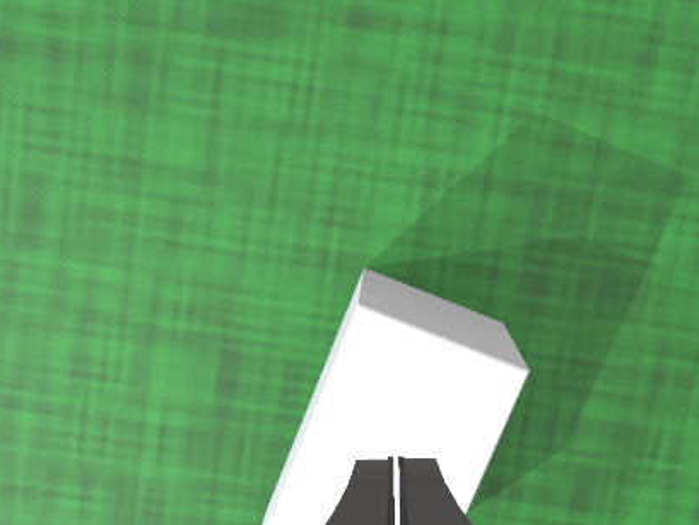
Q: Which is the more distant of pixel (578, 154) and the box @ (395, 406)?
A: pixel (578, 154)
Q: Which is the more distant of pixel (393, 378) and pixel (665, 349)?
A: pixel (665, 349)
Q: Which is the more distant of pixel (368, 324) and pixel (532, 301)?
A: pixel (532, 301)
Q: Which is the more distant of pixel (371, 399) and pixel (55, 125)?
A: pixel (55, 125)
